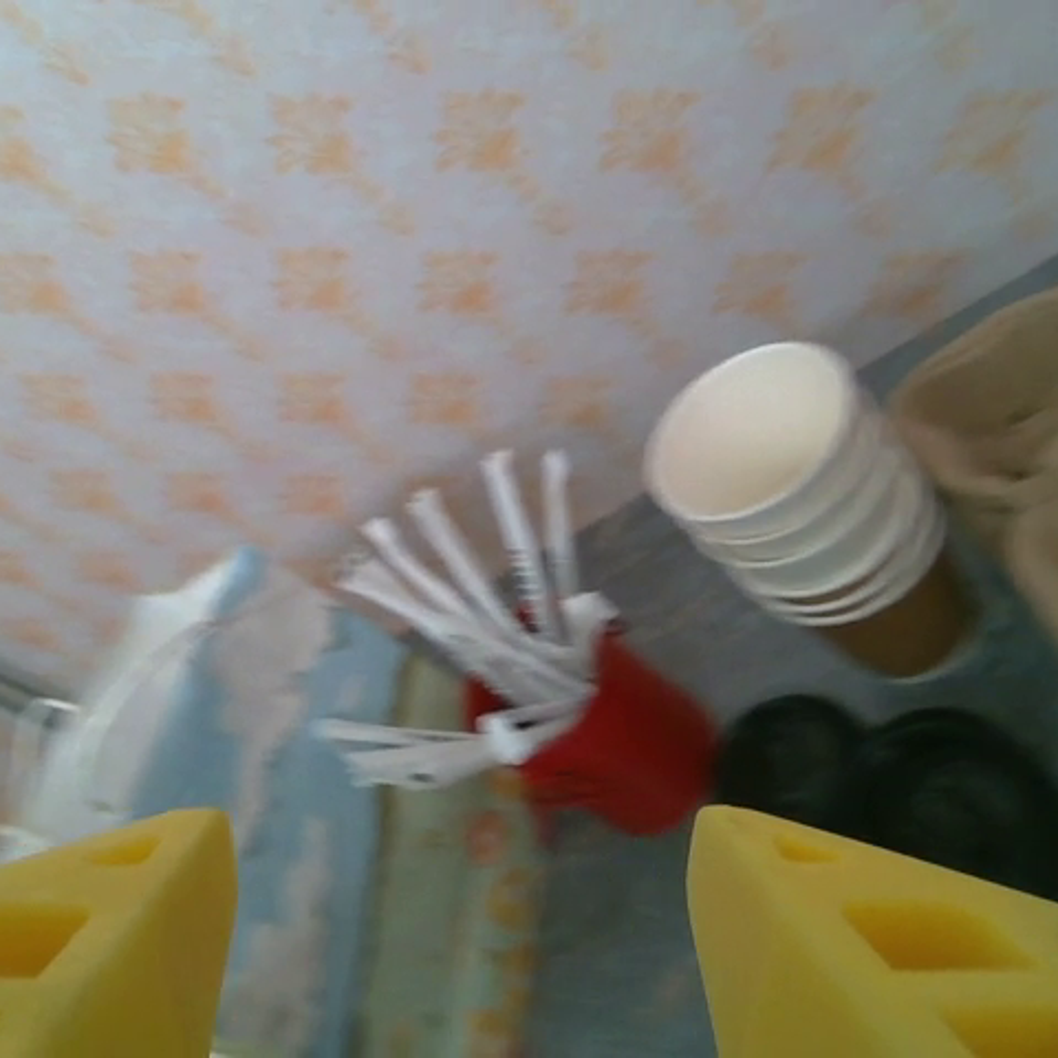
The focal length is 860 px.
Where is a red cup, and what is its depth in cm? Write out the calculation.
Pixel: (633, 761)
Edges: (593, 809), (674, 686)
Size in pixels = sqrt((674 - 593)^2 + (809 - 686)^2) = 147 px
Physical size: about 8.1 cm
Depth = focal length * physical size / size in pixels = 860 * 8.1 / 147 = 47.4 cm
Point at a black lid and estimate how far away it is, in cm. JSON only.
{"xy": [942, 792], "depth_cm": 36.7}
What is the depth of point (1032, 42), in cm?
44.3
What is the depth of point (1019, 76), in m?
0.45
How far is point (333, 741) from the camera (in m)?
0.44
